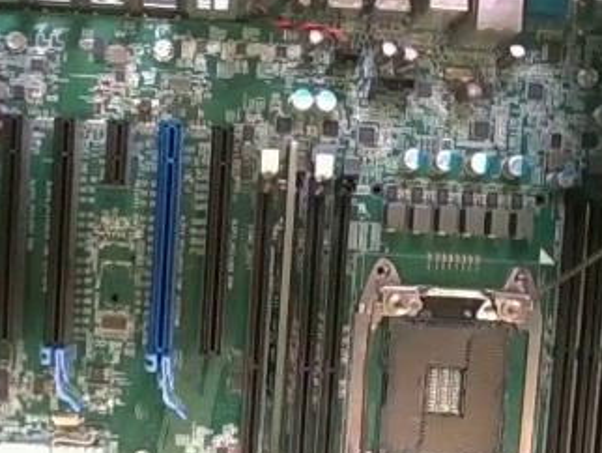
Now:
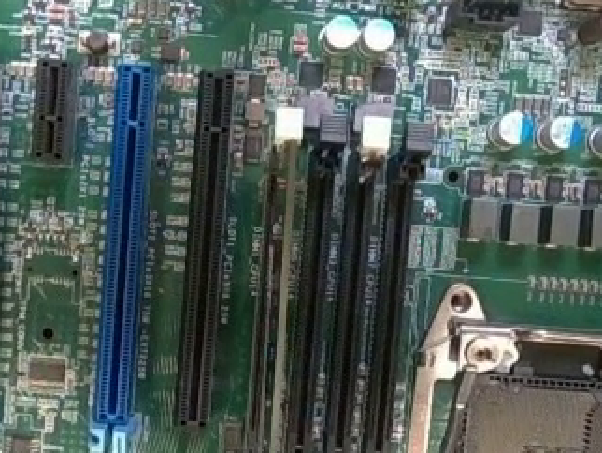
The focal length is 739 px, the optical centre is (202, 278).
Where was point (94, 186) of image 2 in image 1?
[143, 200]
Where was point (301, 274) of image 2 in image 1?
[280, 255]
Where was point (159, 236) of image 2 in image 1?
[187, 232]
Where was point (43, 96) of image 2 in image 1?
[112, 143]
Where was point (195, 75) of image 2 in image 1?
[208, 127]
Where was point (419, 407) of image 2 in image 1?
[358, 340]
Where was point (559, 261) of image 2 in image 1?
[447, 243]
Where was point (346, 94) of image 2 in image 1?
[306, 137]
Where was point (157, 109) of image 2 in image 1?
[184, 150]
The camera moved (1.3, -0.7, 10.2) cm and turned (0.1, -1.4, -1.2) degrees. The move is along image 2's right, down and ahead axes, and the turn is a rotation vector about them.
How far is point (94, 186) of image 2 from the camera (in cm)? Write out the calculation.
Match in image 1: (143, 200)
Lens distortion: small
Corrected for the turn = (143, 200) rotated by (-0.1, 1.4, 1.2) degrees = (163, 200)
Shift in x = 163 - 94 = 69 px
Pixels from centre = 163 - 202 = -39 px
Depth = (focal length * move right - pixels from centre * move ahead) / shift = (739 * 1.3 - (-39) * 10.2) / 69 = (960.7 - (-397.8)) / 69 = 1358.5 / 69 = 19.7 cm
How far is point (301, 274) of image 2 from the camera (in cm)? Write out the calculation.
Match in image 1: (280, 255)
Lens distortion: small
Corrected for the turn = (280, 255) rotated by (-0.1, 1.4, 1.2) degrees = (299, 258)
Shift in y = 258 - 274 = -16 px
Pixels from centre = 258 - 278 = -20 px
Depth = (focal length * move down - pixels from centre * move ahead) / shift = (739 * (-0.7) - (-20) * 10.2) / (-16) = (-517.3 - (-204)) / (-16) = -313.3 / (-16) = 19.6 cm
